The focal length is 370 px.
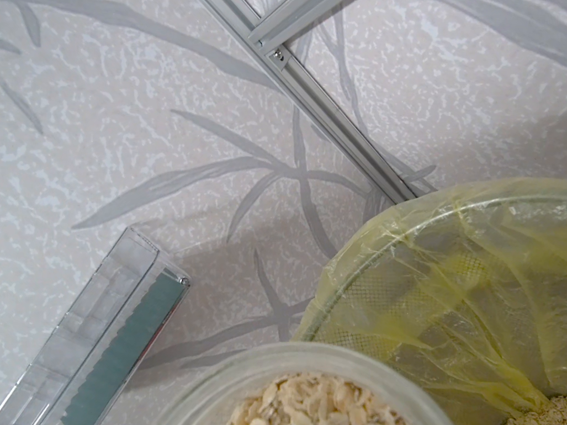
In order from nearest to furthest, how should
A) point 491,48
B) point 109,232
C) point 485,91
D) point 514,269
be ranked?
point 514,269, point 491,48, point 485,91, point 109,232

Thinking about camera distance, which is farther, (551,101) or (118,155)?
(118,155)

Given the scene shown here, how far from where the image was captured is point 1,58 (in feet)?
1.456

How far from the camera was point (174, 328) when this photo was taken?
541 millimetres

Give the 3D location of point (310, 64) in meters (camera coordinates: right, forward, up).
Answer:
(0.040, 0.557, 0.192)

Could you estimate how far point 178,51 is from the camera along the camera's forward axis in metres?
0.524

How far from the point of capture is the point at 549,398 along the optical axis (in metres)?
0.346

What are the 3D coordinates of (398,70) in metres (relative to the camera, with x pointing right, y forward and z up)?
(0.141, 0.467, 0.157)

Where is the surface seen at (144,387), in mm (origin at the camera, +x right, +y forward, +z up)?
(-200, 526, -237)

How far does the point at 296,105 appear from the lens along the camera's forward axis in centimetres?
60.1

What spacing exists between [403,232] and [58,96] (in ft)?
1.401

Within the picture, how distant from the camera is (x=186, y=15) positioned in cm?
52.5

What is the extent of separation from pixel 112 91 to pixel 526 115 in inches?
19.10

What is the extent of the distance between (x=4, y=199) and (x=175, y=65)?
254mm

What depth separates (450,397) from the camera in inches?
12.60

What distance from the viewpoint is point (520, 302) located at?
257 mm

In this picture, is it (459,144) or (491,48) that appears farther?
(459,144)

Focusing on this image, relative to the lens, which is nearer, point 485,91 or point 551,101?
point 551,101

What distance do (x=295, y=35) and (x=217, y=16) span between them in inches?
4.25

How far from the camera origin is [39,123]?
18.13 inches

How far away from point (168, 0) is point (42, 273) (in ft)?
1.164

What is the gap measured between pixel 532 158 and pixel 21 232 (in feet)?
2.027

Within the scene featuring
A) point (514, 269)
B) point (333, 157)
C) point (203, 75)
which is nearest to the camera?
point (514, 269)
